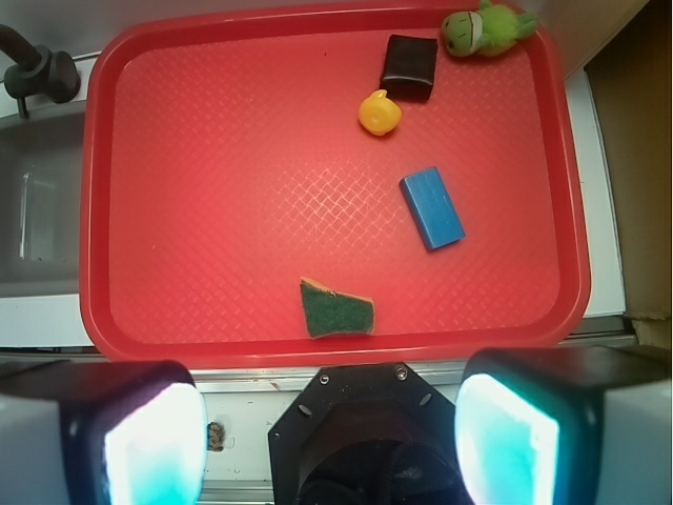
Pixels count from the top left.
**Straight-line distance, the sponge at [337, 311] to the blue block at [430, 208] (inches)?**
approx 4.3 inches

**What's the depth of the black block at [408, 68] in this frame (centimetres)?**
I'd say 27.5 centimetres.

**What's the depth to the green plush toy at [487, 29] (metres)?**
It's about 0.265 metres away.

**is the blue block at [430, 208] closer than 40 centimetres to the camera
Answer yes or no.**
yes

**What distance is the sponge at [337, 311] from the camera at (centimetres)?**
The depth is 26.3 centimetres.

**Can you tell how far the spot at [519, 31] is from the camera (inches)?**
Its depth is about 10.4 inches.

